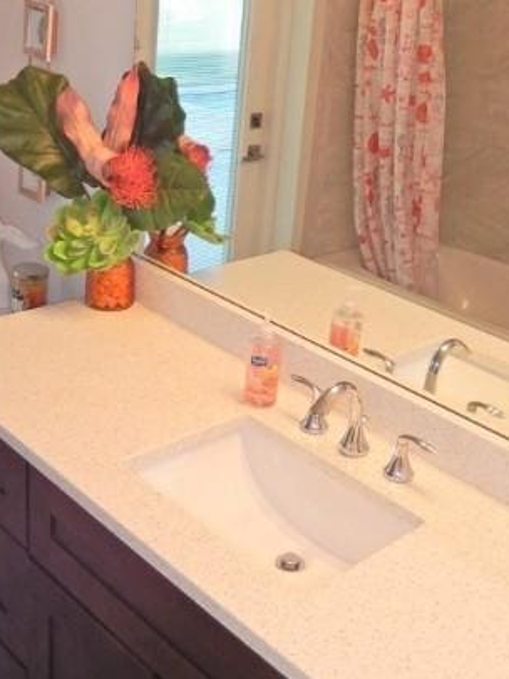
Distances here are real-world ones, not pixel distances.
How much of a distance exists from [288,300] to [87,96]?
2.39ft

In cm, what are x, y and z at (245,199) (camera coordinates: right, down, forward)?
(-2, -28, 193)

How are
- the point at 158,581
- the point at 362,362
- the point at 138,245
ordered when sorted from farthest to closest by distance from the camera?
the point at 138,245, the point at 362,362, the point at 158,581

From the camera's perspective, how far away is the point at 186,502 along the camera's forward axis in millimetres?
1649

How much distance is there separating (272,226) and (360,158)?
27 centimetres

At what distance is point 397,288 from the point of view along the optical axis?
5.51 ft

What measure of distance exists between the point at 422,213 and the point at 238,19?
1.90ft

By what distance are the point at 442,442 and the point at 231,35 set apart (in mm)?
900

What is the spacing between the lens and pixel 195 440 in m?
1.65

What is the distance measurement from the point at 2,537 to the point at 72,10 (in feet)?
3.79

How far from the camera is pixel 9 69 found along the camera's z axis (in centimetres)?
238

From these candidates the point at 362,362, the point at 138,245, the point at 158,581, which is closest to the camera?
the point at 158,581

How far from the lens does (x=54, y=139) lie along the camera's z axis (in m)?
1.98

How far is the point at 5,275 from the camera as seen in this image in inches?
96.0

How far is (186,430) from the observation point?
5.44 ft

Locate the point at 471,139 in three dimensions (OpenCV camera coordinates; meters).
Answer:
(0.35, -0.32, 1.51)

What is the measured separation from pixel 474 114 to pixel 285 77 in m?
0.44

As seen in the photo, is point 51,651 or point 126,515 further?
point 51,651

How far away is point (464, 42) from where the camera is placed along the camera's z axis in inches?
58.0

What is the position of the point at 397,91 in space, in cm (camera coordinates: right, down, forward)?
(24, -42, 160)

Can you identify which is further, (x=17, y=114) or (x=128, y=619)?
(x=17, y=114)

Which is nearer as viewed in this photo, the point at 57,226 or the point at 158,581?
the point at 158,581

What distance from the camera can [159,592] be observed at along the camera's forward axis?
1.43m
